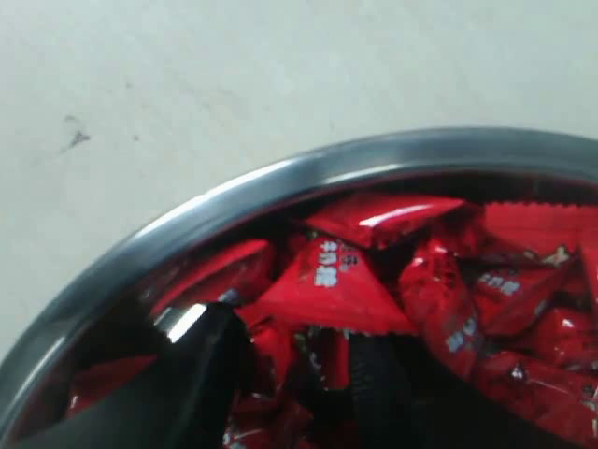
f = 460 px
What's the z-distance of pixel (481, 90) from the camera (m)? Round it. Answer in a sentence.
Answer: The estimated depth of pixel (481, 90) from the camera is 0.12 m.
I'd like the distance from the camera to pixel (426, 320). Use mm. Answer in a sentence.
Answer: The range from the camera to pixel (426, 320) is 93 mm.
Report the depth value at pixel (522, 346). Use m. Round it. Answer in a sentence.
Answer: Pixel (522, 346) is at a depth of 0.11 m.
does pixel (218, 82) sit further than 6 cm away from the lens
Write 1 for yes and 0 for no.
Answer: 1
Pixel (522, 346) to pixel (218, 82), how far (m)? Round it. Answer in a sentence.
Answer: A straight line from pixel (522, 346) to pixel (218, 82) would be 0.10 m long.
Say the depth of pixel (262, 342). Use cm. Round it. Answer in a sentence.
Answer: The camera is separated from pixel (262, 342) by 10 cm.
